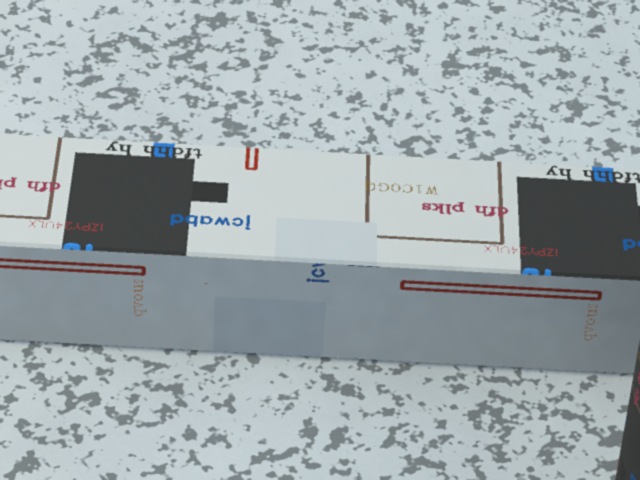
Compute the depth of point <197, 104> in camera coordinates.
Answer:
81.1 centimetres.
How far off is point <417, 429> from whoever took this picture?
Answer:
71.5 centimetres.
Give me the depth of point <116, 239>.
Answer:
71.2 centimetres.
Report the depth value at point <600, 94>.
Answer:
82.5 centimetres.
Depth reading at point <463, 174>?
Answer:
73.9 centimetres.
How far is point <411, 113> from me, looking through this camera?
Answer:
81.3 centimetres.
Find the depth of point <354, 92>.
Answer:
81.9 centimetres.
